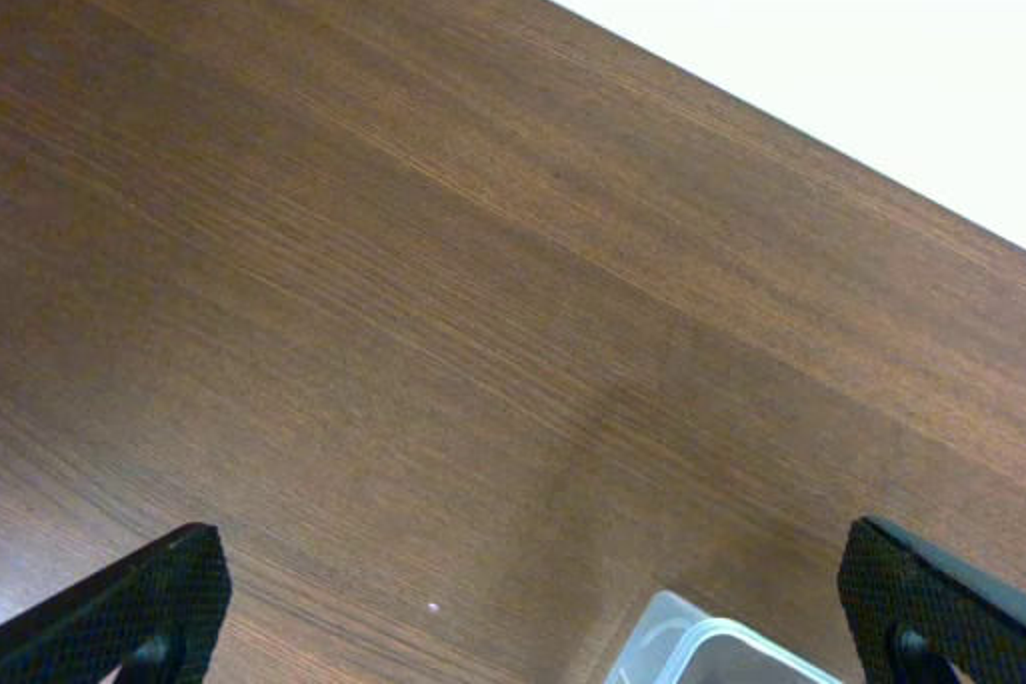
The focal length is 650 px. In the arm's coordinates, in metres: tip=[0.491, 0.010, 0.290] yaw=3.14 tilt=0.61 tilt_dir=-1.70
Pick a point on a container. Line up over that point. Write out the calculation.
Container: pixel (691, 647)
Going straight down, the gripper lands at: (493, 456)
Gap right in the image ≈ 0.086 m
Gap up in the image ≈ -0.079 m
Image right, in the arm's axes = (cos(yaw), sin(yaw)) = (cos(3.14), sin(3.14)) = (-1.000, 0.002)
Image up, in the arm's axes = (-sin(yaw), cos(yaw)) = (-0.002, -1.000)
Move = gap right · image right + gap up · image up = 0.086 · (-1.000, 0.002) + (-0.079) · (-0.002, -1.000) = (-0.086, 0.079) m
New position = tip + move = (0.491, 0.010) + (-0.086, 0.079) = (0.405, 0.089) m
Length of the move = √((-0.086)² + 0.079²) = 0.117 m
Lined up before moving (within 0.02 m)? 0.117 ≥ 0.02, so no
